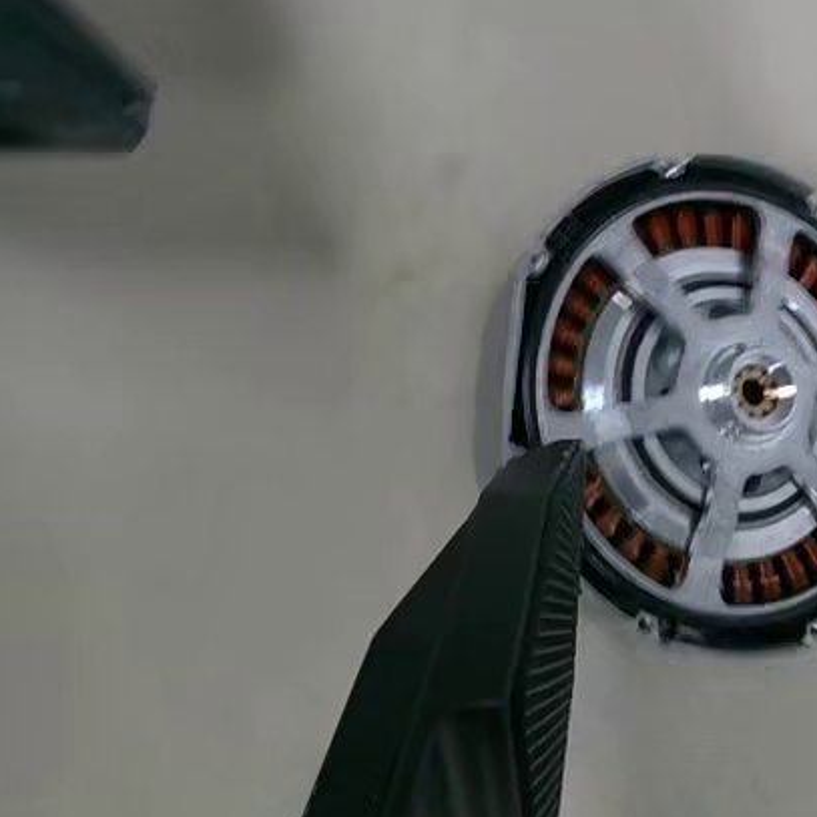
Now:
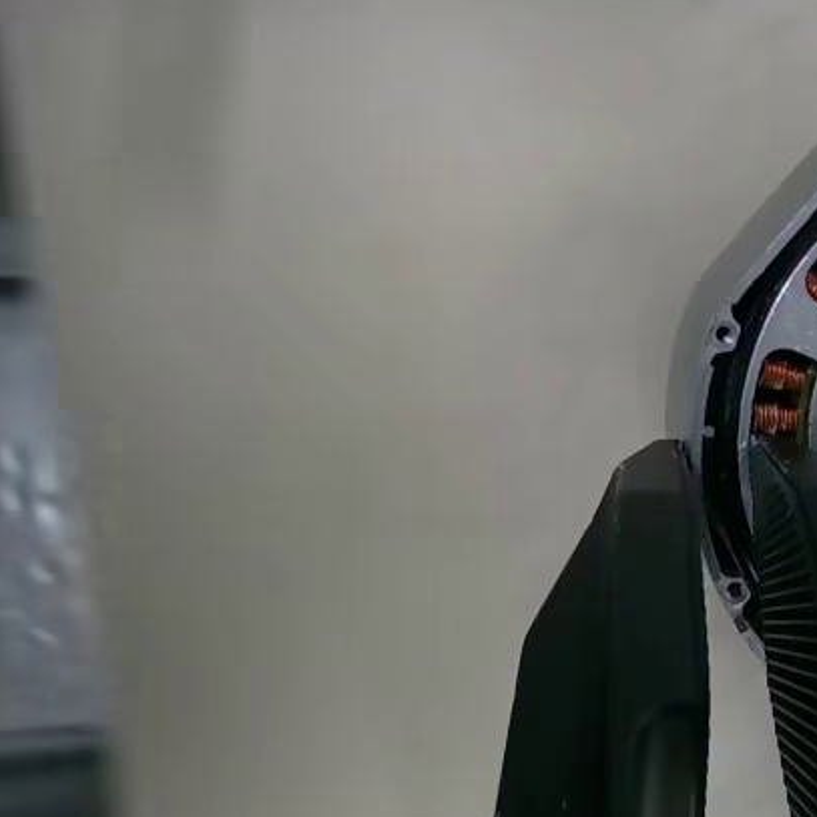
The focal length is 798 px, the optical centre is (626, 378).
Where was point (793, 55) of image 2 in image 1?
[416, 318]
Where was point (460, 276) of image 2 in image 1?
[51, 572]
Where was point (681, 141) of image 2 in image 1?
[300, 412]
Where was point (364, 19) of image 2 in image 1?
out of view
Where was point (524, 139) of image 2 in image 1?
[128, 420]
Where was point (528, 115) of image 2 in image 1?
[133, 394]
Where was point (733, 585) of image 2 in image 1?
on the gripper
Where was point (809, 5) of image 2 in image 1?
[432, 268]
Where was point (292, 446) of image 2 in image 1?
out of view
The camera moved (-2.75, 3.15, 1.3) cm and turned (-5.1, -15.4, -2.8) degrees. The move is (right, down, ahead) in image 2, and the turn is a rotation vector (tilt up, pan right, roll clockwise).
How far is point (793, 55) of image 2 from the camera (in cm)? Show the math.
Match in image 1: (416, 318)
Lens distortion: small
Corrected for the turn = (416, 318) rotated by (5.1, 15.4, 2.8) degrees = (639, 244)
Disparity in y = 244 - 55 = 189 px
Pixels from centre = 244 - 378 = -134 px
Depth = (focal length · move down - pixels from centre · move ahead) / disparity = (798 · 3.15 - (-134) · 1.3) / 189 = (2513.7 - (-174.2)) / 189 = 2687.9 / 189 = 14.2 cm
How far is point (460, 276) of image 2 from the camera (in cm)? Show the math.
Match in image 1: (51, 572)
Lens distortion: too large to triangulate
Depth ≈ 13.1 cm
